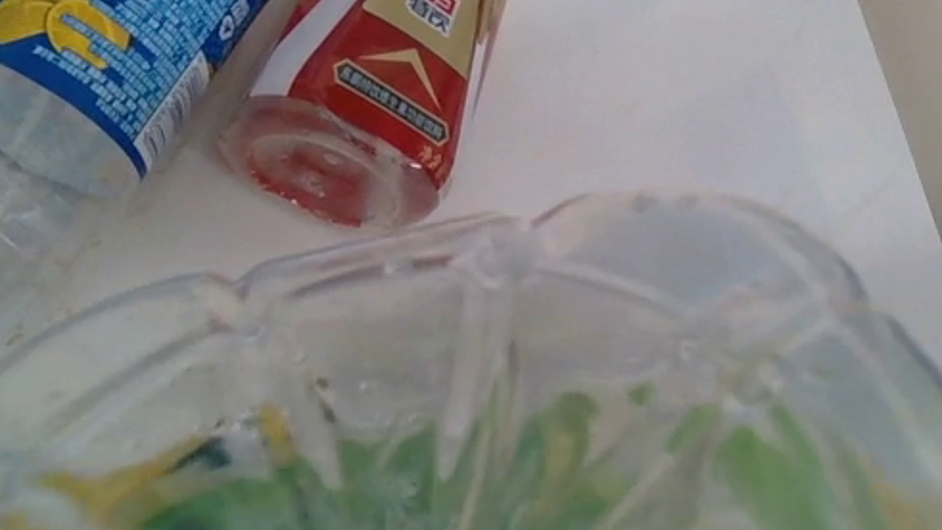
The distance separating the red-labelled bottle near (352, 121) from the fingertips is 13.5 cm.
